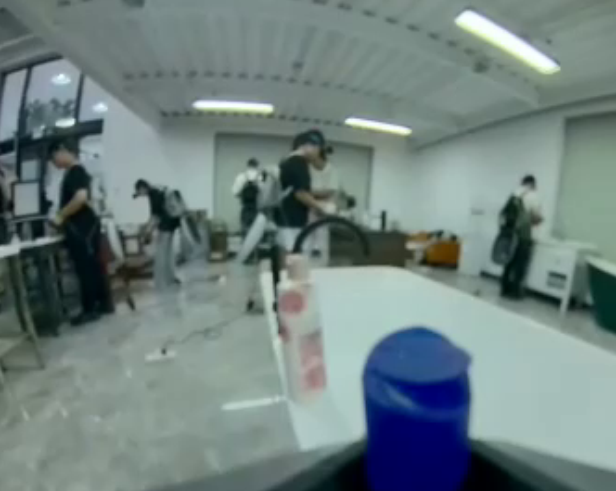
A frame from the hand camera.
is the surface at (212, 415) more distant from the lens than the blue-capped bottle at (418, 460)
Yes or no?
yes
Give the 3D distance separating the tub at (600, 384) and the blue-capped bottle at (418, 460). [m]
approximately 0.581 metres
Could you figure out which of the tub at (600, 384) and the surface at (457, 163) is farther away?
the surface at (457, 163)
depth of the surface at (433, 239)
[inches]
approximately 193.0 inches
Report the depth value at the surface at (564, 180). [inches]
approximately 108.5 inches
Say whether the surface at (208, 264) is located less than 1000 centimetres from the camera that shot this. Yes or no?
yes
